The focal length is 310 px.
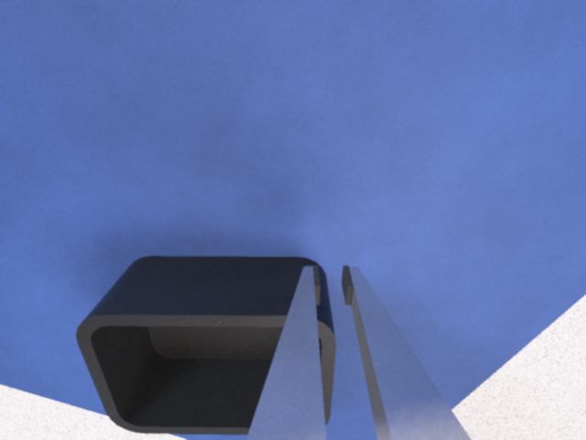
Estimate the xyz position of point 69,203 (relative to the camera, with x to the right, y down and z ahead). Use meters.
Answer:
(-0.116, -0.008, 0.161)

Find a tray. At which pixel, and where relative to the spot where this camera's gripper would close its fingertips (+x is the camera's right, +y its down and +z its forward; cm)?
(196, 358), offset (-8.0, 6.8, 6.8)

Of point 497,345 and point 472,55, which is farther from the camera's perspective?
point 497,345

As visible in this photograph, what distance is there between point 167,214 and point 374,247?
11.2 centimetres

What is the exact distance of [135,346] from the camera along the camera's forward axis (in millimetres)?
178

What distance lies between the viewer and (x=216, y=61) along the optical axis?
13.2cm

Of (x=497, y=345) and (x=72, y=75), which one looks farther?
(x=497, y=345)

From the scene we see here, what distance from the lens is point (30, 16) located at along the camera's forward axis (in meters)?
0.12

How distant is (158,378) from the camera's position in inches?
7.54

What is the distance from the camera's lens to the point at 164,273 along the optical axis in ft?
0.52

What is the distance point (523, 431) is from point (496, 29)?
282 millimetres

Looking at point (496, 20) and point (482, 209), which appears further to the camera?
point (482, 209)

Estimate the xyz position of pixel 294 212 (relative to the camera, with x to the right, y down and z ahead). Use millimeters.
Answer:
(1, -4, 162)

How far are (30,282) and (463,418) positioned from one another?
1.011 ft

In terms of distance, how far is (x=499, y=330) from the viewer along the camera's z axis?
0.641 ft

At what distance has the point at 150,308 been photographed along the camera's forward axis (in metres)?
0.14

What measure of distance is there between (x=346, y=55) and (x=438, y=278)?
0.421 feet

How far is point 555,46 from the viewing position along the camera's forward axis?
128 millimetres
